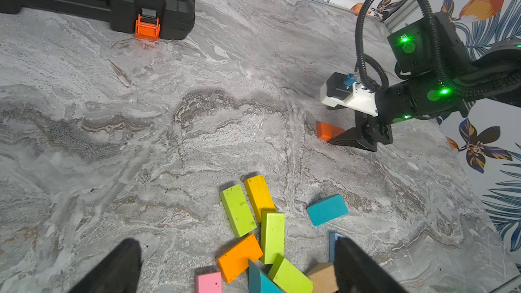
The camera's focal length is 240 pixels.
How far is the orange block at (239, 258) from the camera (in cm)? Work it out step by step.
True size ~ 6.0 cm
Edge pixels: (221, 272), (259, 244)
Size in the image = sqrt((259 - 221)**2 + (272 - 244)**2) = 47 px
Distance = focal length * true size / size in the image = 240 * 6.0 / 47 = 30.6 cm
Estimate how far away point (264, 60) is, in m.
0.506
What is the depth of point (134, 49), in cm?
39.4
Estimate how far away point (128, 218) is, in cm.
29.0
